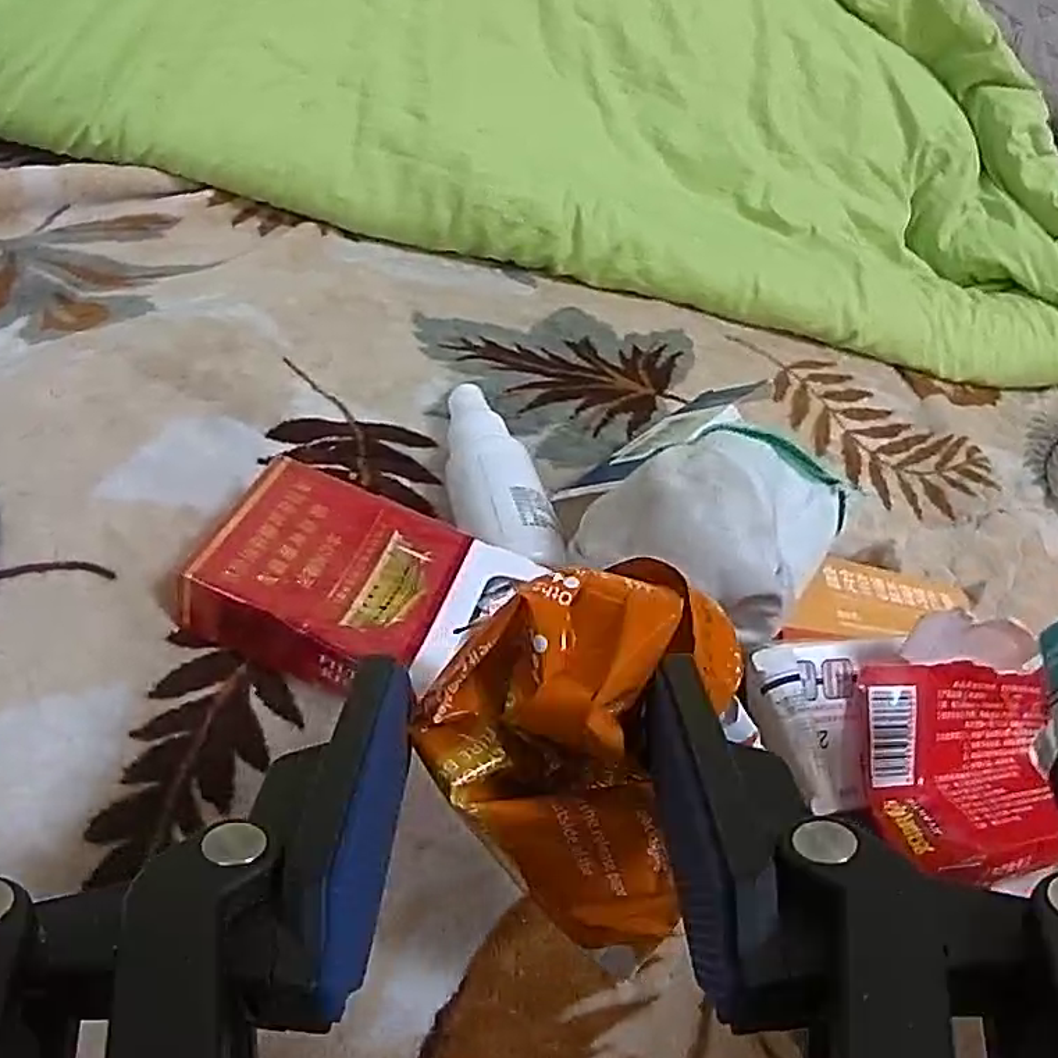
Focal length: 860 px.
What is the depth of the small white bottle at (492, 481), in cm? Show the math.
Real size ≈ 2.9 cm
Edge pixels: (448, 495), (535, 468)
Size in the image = √((535 − 448)² + (495 − 468)²) = 91 px
Depth = focal length × real size / size in the image = 860 × 2.9 / 91 = 27.4 cm
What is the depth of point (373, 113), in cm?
42.7
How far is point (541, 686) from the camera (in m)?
0.108
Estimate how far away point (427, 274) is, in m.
0.432
